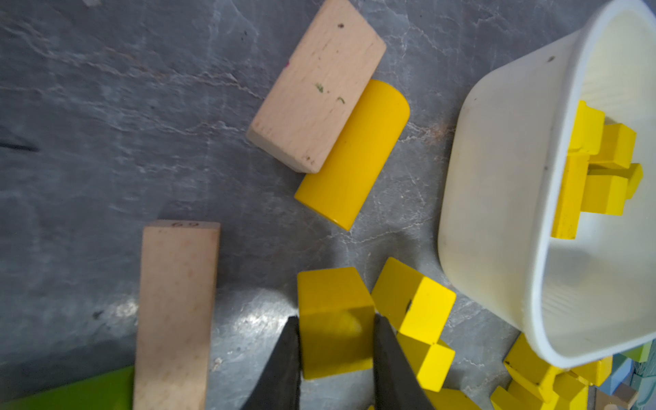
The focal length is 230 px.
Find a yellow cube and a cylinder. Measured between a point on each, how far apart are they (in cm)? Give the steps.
Yellow cube: pixel (331, 295), depth ≈ 9.0 cm
Cylinder: pixel (355, 156), depth ≈ 9.9 cm
Difference in the image plane ≈ 5.3 cm
Depth difference = 9.9 - 9.0 = 0.9 cm
Total distance = √(difference in the image plane² + depth difference²) = √(5.3² + 0.9²) = 5.4 cm
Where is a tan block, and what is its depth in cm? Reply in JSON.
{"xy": [315, 88], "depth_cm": 8.6}
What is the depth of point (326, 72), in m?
0.087
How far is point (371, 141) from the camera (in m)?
0.100
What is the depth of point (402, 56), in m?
0.133
